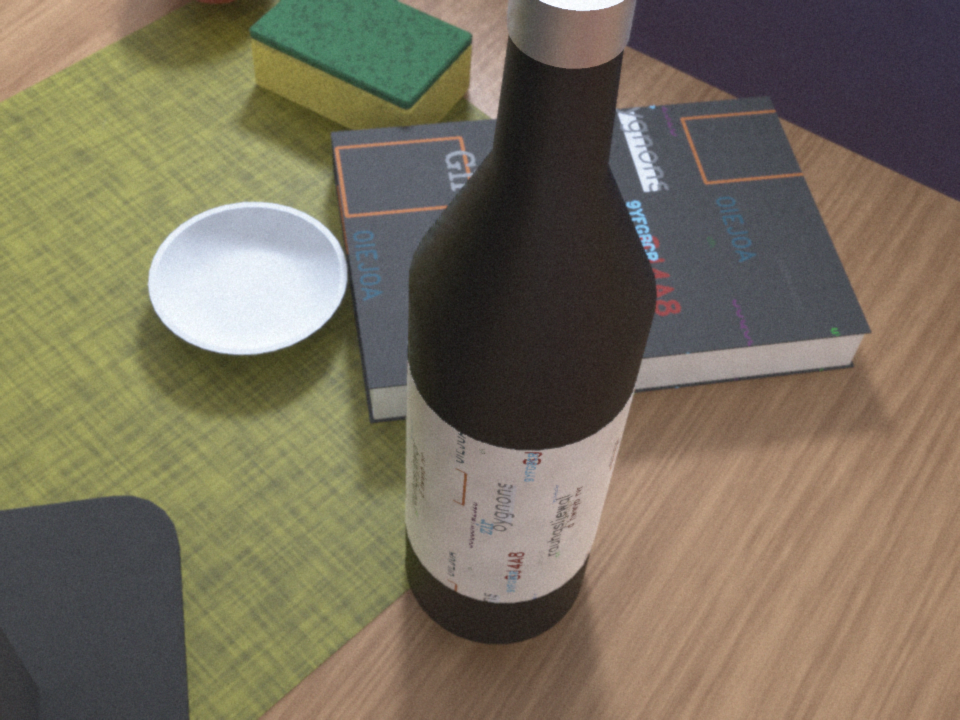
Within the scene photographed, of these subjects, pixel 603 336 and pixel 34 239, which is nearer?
pixel 603 336

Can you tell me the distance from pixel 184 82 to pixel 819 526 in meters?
0.409

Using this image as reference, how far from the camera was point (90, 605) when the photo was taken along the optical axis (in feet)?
1.663

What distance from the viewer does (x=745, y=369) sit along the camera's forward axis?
596 mm

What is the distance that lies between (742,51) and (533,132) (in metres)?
0.607

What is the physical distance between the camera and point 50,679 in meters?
0.488

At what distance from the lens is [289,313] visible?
0.605m

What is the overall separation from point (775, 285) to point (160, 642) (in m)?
0.318

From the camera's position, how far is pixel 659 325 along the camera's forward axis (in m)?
0.582

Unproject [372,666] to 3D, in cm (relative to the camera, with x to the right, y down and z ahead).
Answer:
(-4.3, 12.3, 51.0)

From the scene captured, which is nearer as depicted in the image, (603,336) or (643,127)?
(603,336)

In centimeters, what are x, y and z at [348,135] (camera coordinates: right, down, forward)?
(-6.6, -11.3, 64.2)

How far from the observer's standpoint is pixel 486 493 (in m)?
0.420

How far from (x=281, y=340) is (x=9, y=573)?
0.156 m

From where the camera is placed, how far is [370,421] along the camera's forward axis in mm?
575

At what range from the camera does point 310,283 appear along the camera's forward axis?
2.018ft

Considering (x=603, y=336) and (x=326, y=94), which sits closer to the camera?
(x=603, y=336)

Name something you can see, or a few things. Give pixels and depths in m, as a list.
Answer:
- bottle (525, 339): 0.359 m
- sponge (362, 61): 0.659 m
